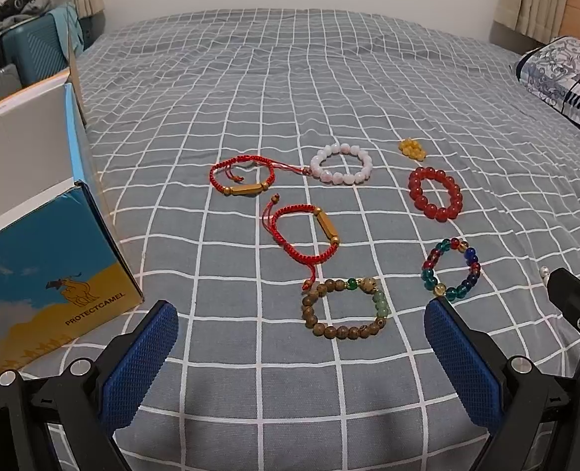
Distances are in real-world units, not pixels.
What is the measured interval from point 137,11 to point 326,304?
4.481ft

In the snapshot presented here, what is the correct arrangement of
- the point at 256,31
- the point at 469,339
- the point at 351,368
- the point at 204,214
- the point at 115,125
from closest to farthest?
the point at 469,339 < the point at 351,368 < the point at 204,214 < the point at 115,125 < the point at 256,31

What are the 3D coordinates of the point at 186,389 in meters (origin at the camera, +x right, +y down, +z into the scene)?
(-0.065, 0.097, 0.166)

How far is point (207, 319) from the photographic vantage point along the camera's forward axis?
0.673ft

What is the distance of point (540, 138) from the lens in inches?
17.61

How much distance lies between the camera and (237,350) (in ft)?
0.618

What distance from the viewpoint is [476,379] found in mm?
66

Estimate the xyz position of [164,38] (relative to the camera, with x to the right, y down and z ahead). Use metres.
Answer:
(-0.426, -0.645, 0.799)

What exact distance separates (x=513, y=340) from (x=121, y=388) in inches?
9.76

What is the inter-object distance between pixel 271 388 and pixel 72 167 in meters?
0.174

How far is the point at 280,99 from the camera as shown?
480 mm

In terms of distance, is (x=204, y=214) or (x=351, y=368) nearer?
(x=351, y=368)

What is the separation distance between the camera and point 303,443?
14.7 centimetres

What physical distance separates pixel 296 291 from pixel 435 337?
0.136 m

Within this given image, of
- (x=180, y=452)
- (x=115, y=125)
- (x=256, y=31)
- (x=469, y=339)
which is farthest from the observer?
(x=256, y=31)

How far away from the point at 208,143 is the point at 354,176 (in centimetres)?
18.4

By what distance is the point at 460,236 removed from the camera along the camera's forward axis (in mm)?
268

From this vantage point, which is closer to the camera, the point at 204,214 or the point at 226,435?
the point at 226,435

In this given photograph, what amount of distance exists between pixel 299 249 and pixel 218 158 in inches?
6.20

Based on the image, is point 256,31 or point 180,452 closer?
point 180,452

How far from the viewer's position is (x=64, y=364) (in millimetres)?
165

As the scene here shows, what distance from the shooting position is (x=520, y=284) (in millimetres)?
221

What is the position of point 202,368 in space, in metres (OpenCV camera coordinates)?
(-0.056, 0.085, 0.177)
